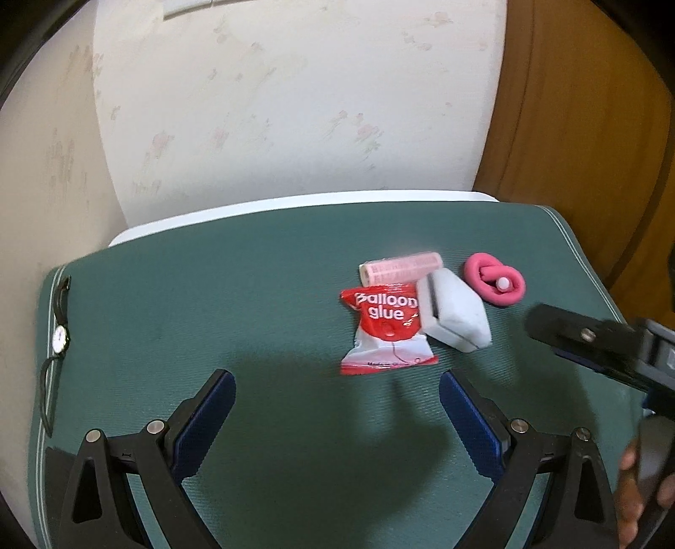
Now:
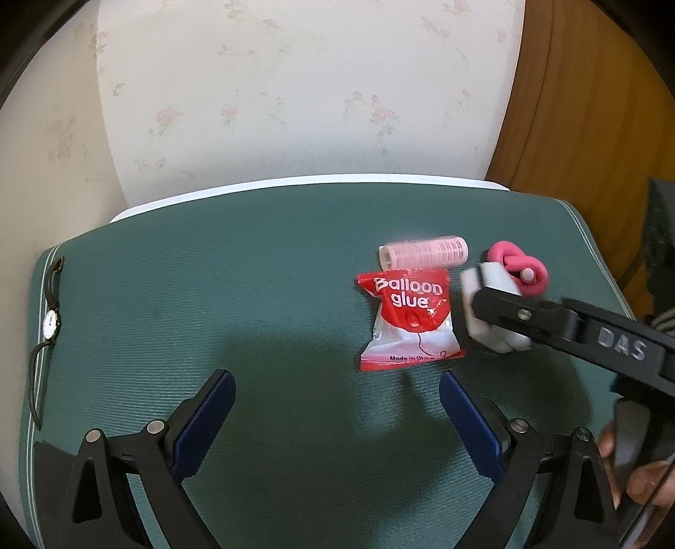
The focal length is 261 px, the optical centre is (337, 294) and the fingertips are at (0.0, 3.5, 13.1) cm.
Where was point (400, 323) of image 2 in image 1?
[376, 333]
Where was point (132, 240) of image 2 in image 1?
[133, 262]
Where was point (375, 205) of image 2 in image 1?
[358, 225]
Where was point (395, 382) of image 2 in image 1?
[384, 385]
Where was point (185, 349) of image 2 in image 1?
[184, 362]
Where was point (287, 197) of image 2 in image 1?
[276, 220]
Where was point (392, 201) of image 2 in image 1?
[374, 220]
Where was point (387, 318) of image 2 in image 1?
[366, 329]
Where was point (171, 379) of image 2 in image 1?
[171, 389]
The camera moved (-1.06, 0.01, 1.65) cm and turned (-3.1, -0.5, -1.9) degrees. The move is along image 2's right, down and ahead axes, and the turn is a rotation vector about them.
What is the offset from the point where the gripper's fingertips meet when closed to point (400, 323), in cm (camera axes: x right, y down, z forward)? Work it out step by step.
Match in image 1: (376, 333)
Lens distortion: small
Without the rotation = (376, 333) rotated by (3.1, 0.5, 1.9) degrees = (377, 320)
Shift in x = 377 − 400 = -23 px
Pixels from centre = 377 − 337 = 40 px
Depth = (focal length × move right − pixels from centre × move ahead) / shift = (261 × (-1.06) − 40 × 1.65) / (-23) = (-276.66 − 66) / (-23) = -342.66 / (-23) = 14.9 cm
Right of the camera = (x − centre x) × depth / focal length = (400 − 337) × 14.9 / 261 = 3.6 cm
Down from the camera = (y − centre y) × depth / focal length = (323 − 294) × 14.9 / 261 = 1.7 cm
From the fingertips = (right, down, depth) − fingertips = (3.6, 1.7, 14.9) − (0.0, 3.5, 13.1) = (3.6, -1.8, 1.8) cm
Between the fingers? no
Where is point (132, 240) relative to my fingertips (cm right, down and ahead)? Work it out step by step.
Match in image 1: (133, 262)
Lens distortion: too large to triangulate
Depth ≈ 18.5 cm
Right of the camera ≈ -19.3 cm
Down from the camera ≈ -5.1 cm
From the fingertips = (right, down, depth) − fingertips = (-19.3, -5.1, 18.5) − (0.0, 3.5, 13.1) = (-19.3, -8.6, 5.4) cm
Between the fingers? no
